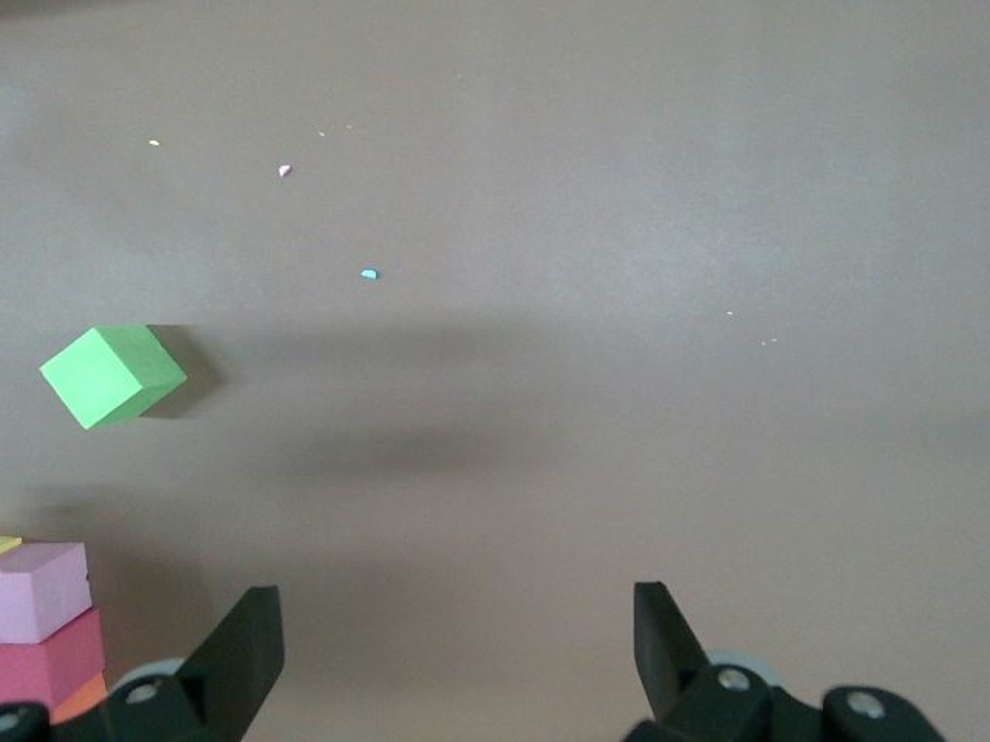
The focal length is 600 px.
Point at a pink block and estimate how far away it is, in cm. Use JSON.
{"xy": [42, 575], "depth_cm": 49.2}
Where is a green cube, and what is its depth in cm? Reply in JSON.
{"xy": [115, 371], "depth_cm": 45.0}
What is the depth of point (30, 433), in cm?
52.9
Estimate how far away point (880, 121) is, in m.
0.443
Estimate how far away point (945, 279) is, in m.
0.453
